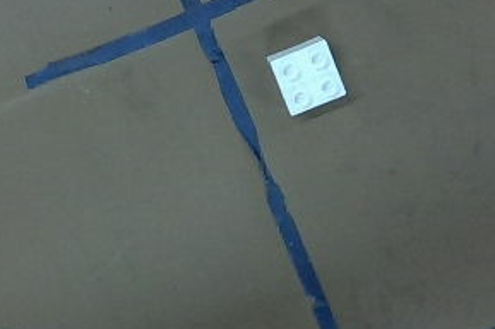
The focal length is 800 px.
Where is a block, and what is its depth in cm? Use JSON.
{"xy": [309, 79], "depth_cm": 42.4}
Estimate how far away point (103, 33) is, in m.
0.436
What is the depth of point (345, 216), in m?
0.449
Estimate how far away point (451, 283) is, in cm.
45.4
